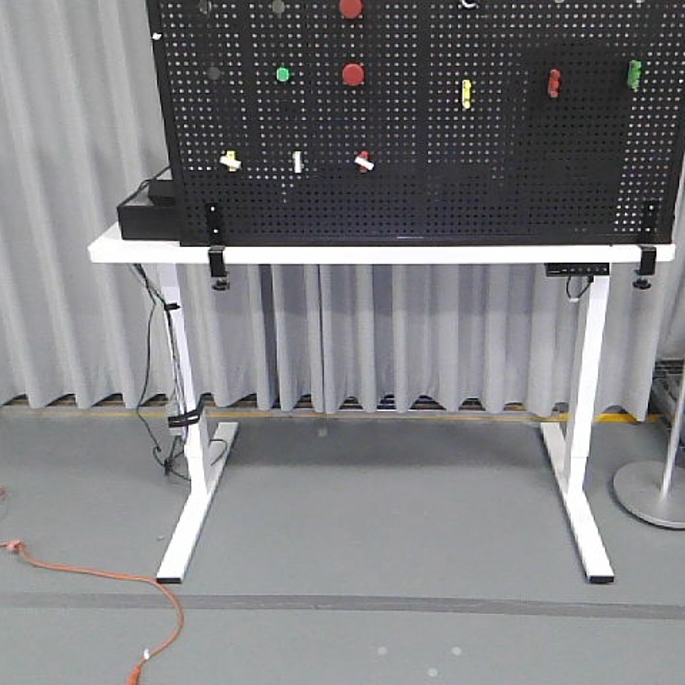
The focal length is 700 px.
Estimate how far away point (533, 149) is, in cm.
133.6
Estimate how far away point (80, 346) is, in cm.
234.9
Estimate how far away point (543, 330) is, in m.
2.206
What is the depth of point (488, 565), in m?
1.789
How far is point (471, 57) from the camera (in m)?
1.267
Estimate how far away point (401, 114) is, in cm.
132.1
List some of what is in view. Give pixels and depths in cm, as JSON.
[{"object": "desk height control panel", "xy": [564, 267], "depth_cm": 139.8}, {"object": "orange extension cable", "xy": [17, 545], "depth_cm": 187.3}, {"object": "black perforated pegboard panel", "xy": [311, 123], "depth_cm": 132.0}, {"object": "grey curtain", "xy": [49, 103], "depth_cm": 205.3}]
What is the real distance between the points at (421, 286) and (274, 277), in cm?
46.1
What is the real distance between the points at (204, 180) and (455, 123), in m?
0.494
